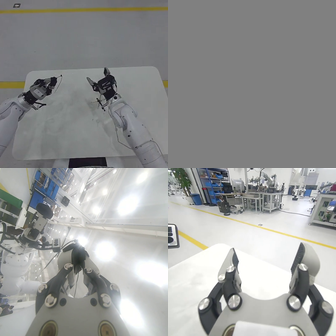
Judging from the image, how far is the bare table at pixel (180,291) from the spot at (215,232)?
Approximately 2.07 meters.

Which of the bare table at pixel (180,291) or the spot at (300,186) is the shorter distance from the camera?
The bare table at pixel (180,291).

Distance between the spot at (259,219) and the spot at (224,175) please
Approximately 3.39 meters.

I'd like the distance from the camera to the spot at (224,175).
Approximately 4.08 meters.

